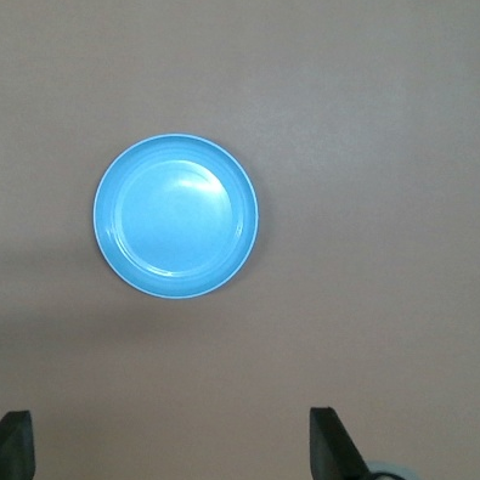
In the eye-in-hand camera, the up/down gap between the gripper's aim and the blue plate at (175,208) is 2.1 inches up.
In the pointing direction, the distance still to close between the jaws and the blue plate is 16.7 inches.
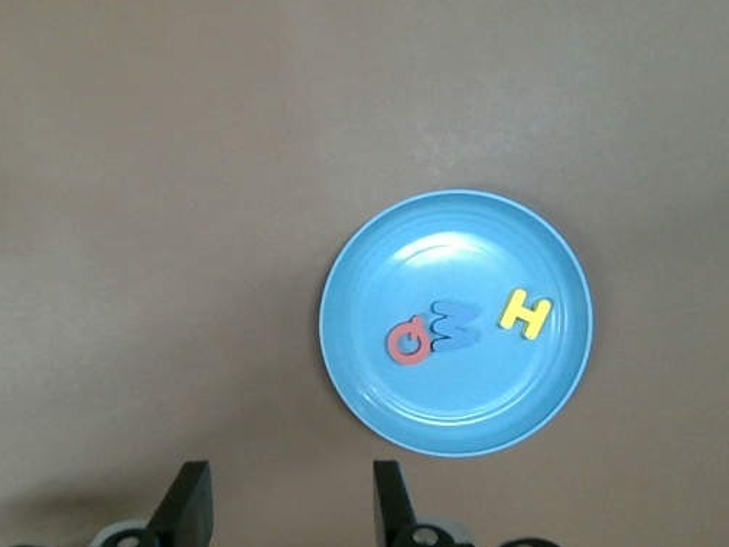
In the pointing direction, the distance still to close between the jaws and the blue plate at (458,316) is 10.2 inches.
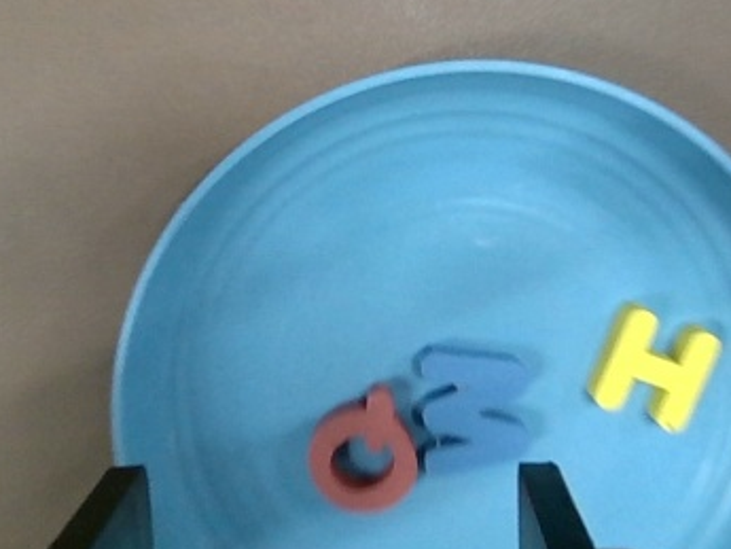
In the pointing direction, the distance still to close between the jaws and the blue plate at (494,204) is 3.0 inches.
